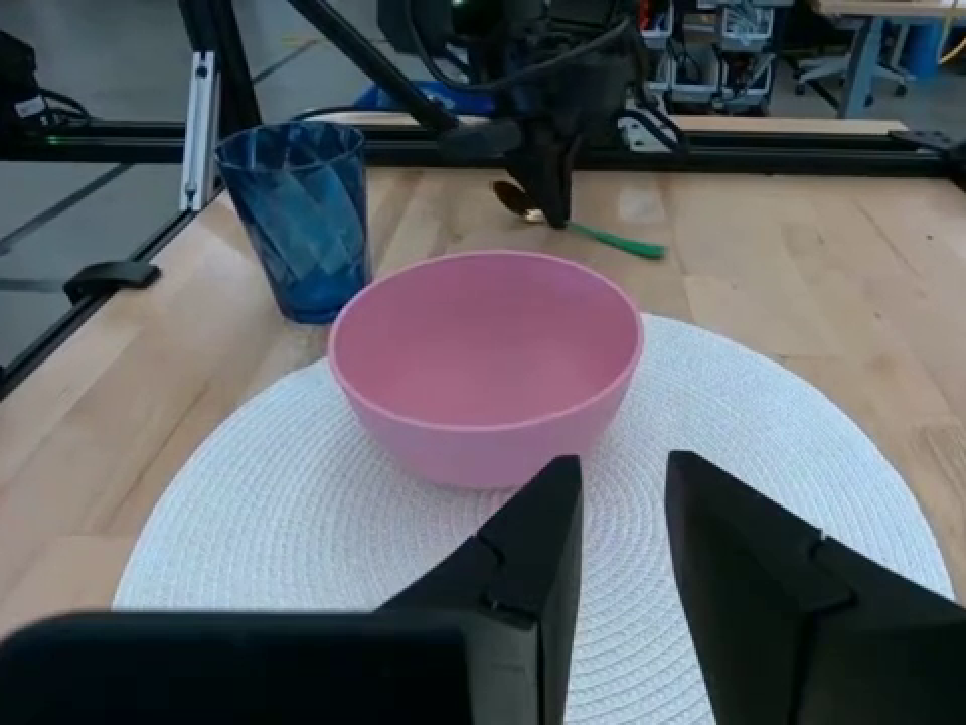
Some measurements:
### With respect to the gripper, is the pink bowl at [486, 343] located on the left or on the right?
Left.

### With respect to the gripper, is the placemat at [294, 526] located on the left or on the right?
Left.

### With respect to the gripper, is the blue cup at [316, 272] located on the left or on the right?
Left.

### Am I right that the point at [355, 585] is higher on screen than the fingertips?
No.

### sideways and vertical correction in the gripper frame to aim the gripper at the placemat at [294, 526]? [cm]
Left: 13.5 cm / down: 12.2 cm.

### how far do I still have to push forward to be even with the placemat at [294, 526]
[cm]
16.4 cm.

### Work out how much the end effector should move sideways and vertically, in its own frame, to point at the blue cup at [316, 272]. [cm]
Left: 16.7 cm / down: 3.5 cm.

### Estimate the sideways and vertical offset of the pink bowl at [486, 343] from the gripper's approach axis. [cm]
Left: 5.4 cm / down: 6.7 cm.

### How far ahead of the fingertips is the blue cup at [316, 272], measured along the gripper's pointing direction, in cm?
32.0 cm.

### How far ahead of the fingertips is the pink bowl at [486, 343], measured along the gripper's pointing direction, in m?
0.271 m.

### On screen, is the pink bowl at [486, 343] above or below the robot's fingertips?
Above.

